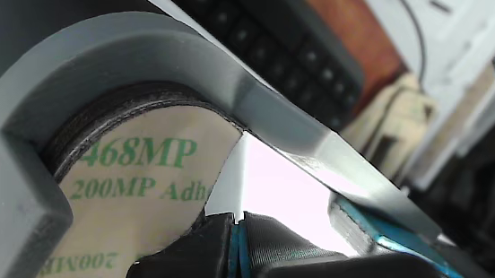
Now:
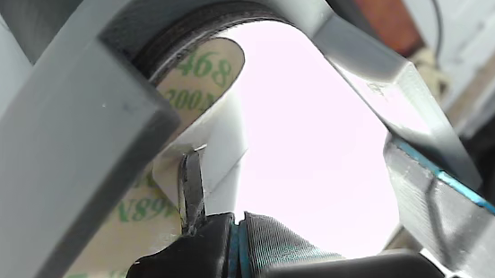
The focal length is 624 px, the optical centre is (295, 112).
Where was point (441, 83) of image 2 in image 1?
[427, 107]
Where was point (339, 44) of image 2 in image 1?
[261, 115]
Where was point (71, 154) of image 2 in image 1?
out of view
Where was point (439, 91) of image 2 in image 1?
[425, 116]
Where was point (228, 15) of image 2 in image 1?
[132, 101]
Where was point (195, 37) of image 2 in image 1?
[98, 126]
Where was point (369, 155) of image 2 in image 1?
[312, 217]
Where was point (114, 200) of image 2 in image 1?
out of view
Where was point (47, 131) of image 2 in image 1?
out of view
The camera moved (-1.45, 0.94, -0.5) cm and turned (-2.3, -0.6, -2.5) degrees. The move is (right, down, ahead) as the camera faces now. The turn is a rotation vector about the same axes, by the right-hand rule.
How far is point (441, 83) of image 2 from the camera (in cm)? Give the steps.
Match in image 1: (427, 107)
Lens distortion: small
Without the rotation = (427, 107) rotated by (2.3, 0.6, 2.5) degrees = (435, 88)
Parallax in x = 435 - 441 = -6 px, too small to triangulate
Depth ≈ 93.6 cm
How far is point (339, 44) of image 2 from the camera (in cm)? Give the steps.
Match in image 1: (261, 115)
Lens distortion: small
Without the rotation = (261, 115) rotated by (2.3, 0.6, 2.5) degrees = (268, 89)
Parallax in x = 268 - 339 = -71 px
Pixels from centre = 268 - 295 = -27 px
Depth = (focal length * move right - pixels from centre * move ahead) / parallax = (624 * (-1.45) - (-27) * (-0.5)) / (-71) = (-904.8 - 13.5) / (-71) = -918.3 / (-71) = 12.9 cm
